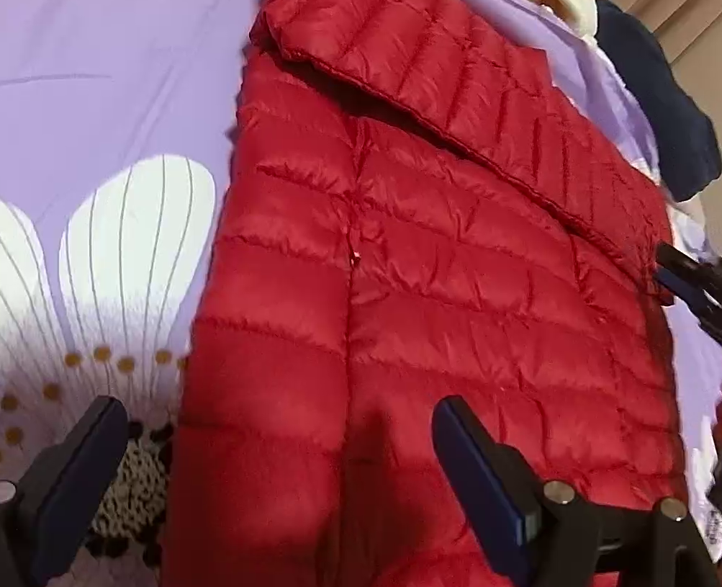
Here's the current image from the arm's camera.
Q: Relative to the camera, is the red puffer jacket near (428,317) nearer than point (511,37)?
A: Yes
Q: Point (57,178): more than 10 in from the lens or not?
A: No
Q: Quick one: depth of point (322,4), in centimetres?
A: 19.2
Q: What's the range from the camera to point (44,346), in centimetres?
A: 11.1
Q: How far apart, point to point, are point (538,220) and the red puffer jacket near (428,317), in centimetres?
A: 11.8
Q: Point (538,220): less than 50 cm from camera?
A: Yes
